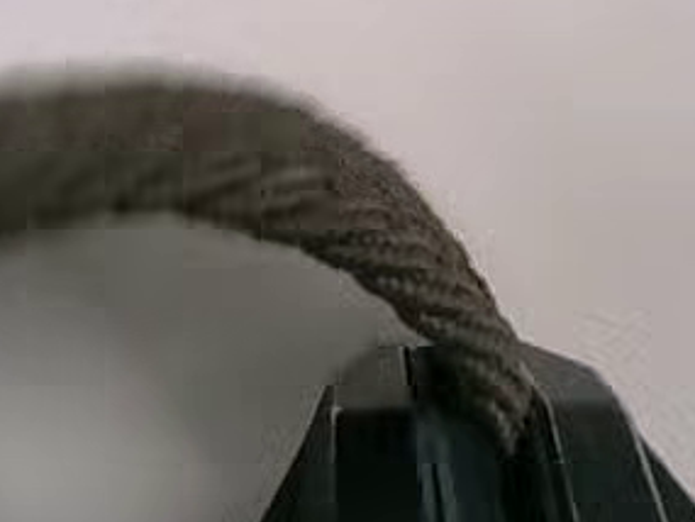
Tell me which of the spot at (632, 271) and the spot at (303, 471) is more distant from the lens.
spot at (632, 271)

Guess how far the spot at (386, 432) is from the lens. (Unit: cm) Leave out the unit.
6.5

How far into the scene is the spot at (625, 442), counting from the camera (cm)? Leave out the unit.
6.6

Tell me how far into the scene the spot at (566, 391) sits, measured from the camera. (Unit: cm) Leave out the unit.
7.1

